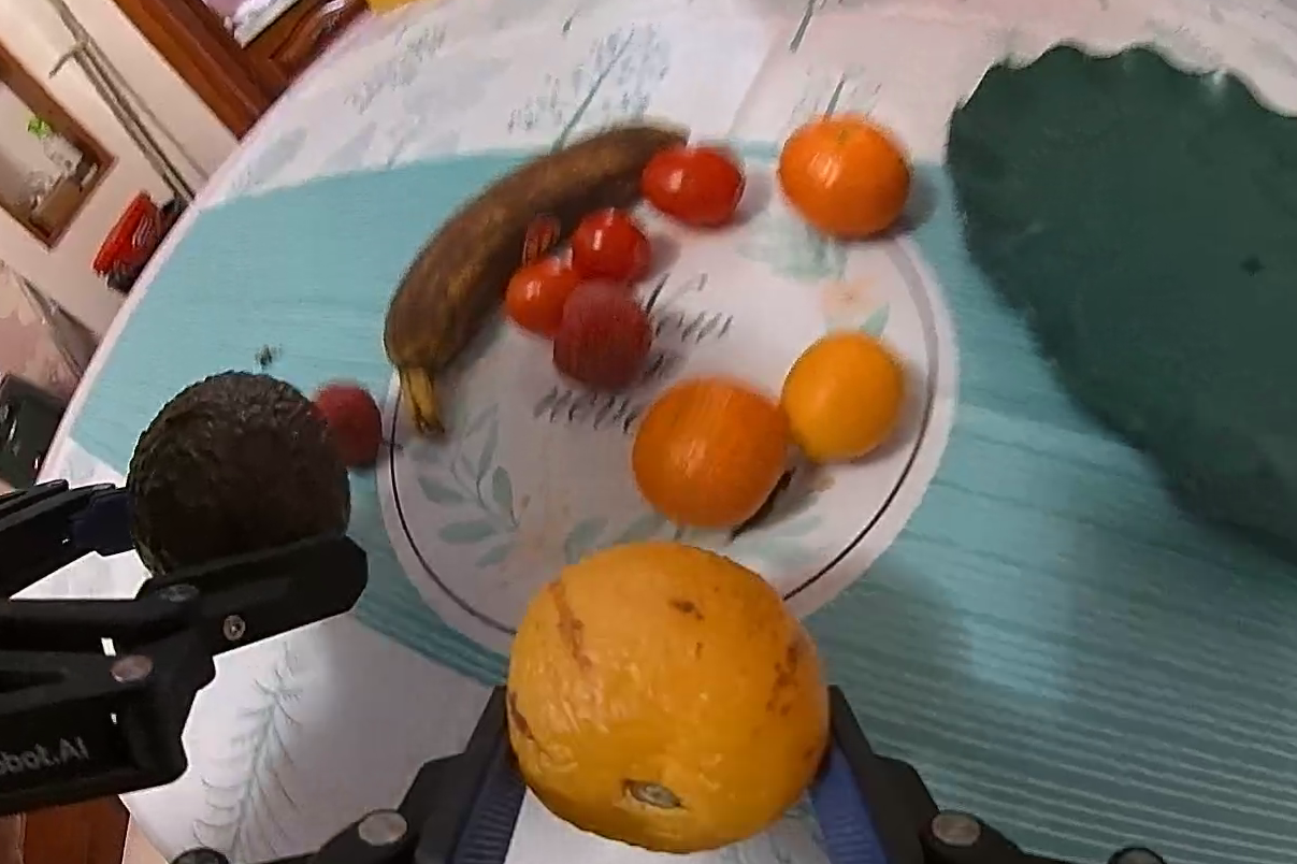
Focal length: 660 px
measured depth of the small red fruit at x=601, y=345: 19cm
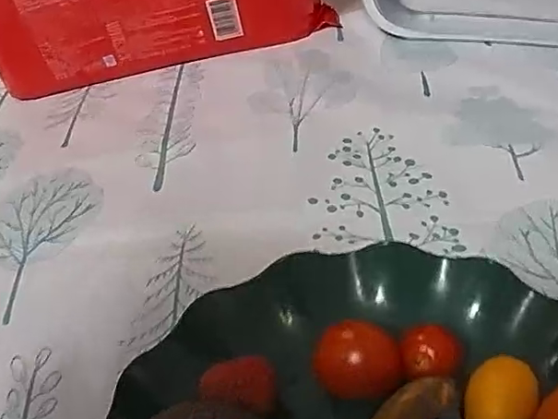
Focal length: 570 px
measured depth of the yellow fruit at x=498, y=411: 21cm
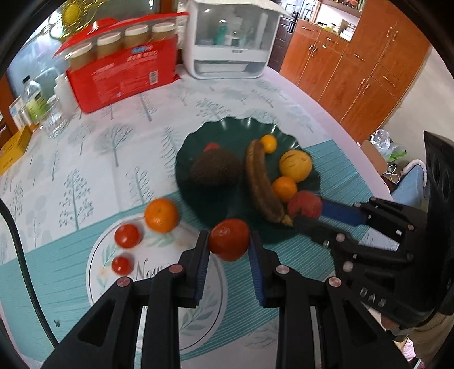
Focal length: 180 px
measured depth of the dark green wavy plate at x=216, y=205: 24cm
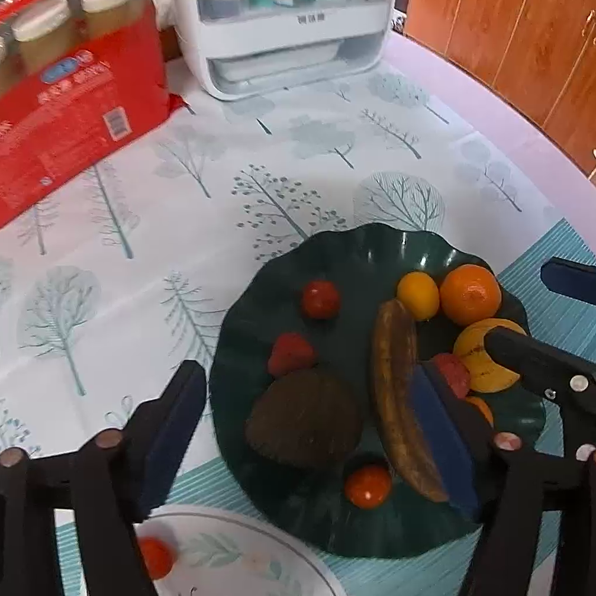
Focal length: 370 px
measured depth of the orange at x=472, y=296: 24cm
